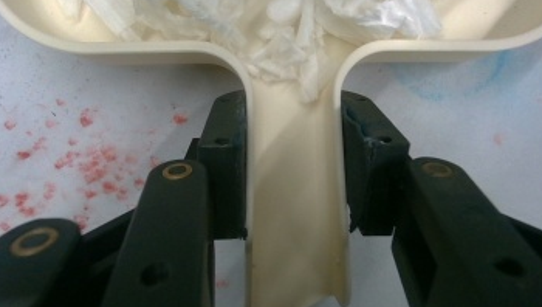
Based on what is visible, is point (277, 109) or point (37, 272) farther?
point (277, 109)

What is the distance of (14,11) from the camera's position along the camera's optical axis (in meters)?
0.087

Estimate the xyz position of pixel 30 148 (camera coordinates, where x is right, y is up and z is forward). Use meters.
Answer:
(-0.084, 0.002, 0.117)

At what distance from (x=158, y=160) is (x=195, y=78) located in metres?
0.031

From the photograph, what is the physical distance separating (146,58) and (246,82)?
3.0cm

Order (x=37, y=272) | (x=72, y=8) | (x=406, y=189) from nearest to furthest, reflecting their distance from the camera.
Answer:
1. (x=37, y=272)
2. (x=406, y=189)
3. (x=72, y=8)

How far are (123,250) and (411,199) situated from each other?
0.177 feet

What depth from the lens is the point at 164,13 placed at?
3.83 inches

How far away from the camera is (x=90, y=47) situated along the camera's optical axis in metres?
0.086

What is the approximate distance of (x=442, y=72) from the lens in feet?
0.383

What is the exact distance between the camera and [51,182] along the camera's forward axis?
0.117 metres

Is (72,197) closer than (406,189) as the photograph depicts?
No

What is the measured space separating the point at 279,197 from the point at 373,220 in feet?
0.101

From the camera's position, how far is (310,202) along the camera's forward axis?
0.102 m

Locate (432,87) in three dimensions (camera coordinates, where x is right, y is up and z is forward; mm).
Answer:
(57, 23, 117)

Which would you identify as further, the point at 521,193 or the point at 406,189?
the point at 521,193

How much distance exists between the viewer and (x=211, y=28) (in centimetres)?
9.7

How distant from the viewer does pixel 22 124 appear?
116 millimetres

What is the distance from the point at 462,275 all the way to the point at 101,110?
0.376 feet

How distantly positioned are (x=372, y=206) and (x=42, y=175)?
4.35 inches

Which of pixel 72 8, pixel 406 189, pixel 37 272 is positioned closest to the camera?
pixel 37 272

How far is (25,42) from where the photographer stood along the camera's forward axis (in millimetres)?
115

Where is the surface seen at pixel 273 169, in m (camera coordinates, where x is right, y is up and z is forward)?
(0.001, -0.005, 0.100)
